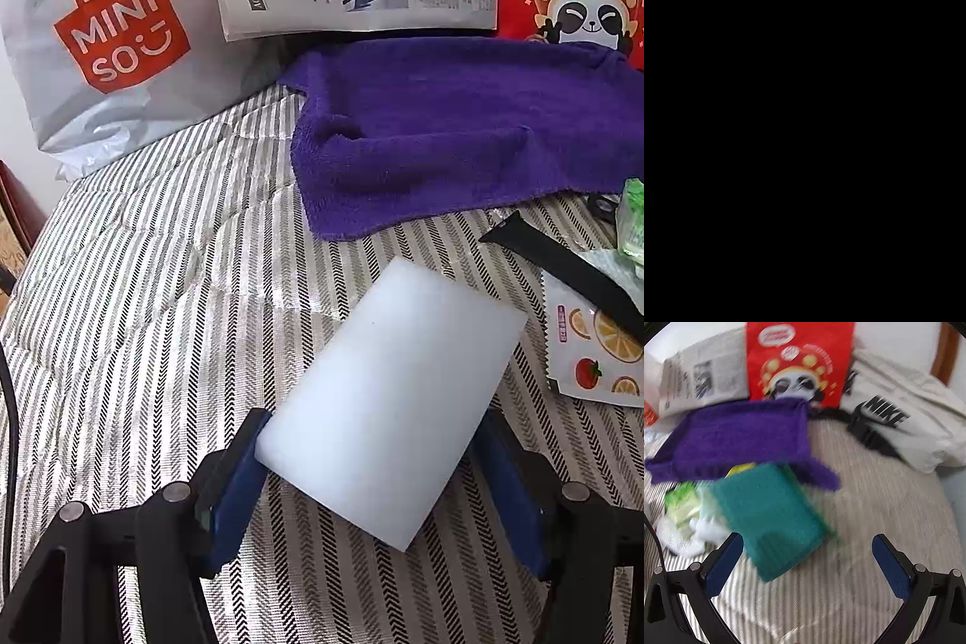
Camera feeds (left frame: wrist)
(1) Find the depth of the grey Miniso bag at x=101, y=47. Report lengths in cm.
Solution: approx. 16.9 centimeters
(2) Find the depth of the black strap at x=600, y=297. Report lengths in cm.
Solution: approx. 14.4 centimeters
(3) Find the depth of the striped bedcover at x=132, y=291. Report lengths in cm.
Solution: approx. 17.0 centimeters
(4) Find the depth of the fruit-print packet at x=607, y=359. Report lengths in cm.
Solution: approx. 13.1 centimeters
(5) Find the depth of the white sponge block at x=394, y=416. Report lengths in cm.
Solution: approx. 9.0 centimeters
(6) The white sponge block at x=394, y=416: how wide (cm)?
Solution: approx. 4.5 centimeters
